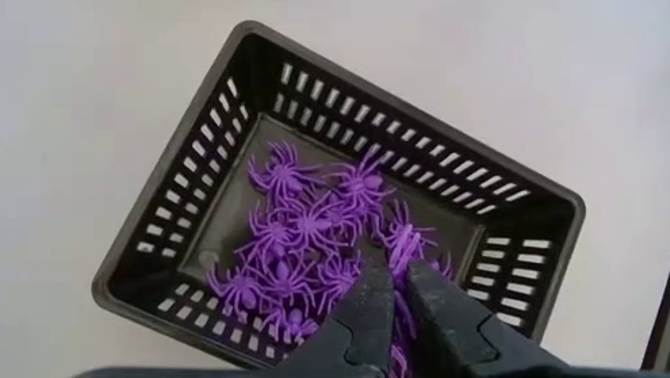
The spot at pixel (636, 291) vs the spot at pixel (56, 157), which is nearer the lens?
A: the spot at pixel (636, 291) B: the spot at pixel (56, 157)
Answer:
B
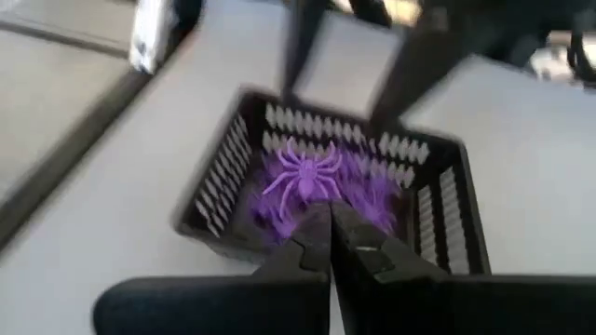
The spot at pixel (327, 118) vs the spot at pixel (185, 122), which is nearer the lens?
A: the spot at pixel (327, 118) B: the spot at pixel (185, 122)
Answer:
A
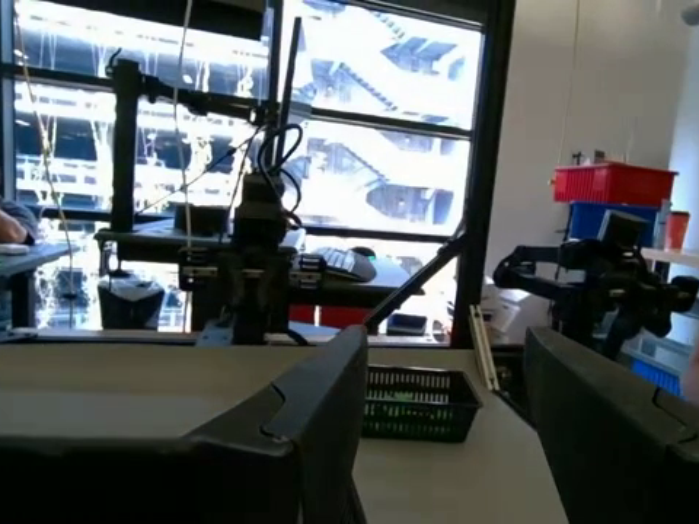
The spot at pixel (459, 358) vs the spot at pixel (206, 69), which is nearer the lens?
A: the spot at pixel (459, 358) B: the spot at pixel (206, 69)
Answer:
A
